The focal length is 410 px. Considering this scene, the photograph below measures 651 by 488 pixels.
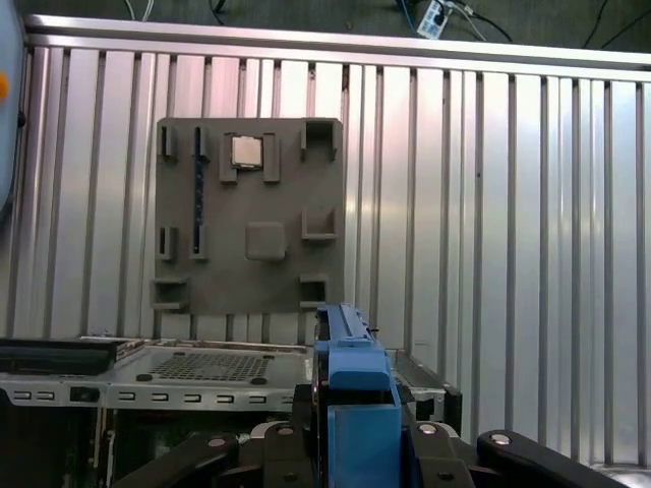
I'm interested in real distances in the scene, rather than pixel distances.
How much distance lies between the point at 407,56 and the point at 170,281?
0.369 metres

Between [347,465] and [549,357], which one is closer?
[347,465]

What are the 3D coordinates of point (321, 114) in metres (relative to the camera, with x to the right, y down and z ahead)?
(-0.001, -0.155, 0.466)

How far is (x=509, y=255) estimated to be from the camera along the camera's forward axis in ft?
1.539

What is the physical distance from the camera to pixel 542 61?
1.578 ft

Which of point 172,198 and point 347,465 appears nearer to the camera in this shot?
point 347,465

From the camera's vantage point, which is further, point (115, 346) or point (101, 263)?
point (101, 263)

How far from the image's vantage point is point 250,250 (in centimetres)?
30.7

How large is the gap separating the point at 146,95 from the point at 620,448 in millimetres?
681

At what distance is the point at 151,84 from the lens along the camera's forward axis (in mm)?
458

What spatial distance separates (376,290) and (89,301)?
320 millimetres

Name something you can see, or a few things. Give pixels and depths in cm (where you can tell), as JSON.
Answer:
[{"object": "grey fixture plate", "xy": [249, 219]}, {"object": "small square chip", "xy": [245, 149], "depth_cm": 44.0}]

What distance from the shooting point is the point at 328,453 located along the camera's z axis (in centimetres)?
11.7

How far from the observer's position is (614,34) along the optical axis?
139.3cm

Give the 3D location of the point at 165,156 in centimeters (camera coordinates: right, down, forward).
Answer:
(-16.8, -9.9, 42.9)

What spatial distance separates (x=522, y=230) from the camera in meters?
0.470

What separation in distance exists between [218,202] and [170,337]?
0.513 feet

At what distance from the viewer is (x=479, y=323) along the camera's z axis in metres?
0.462
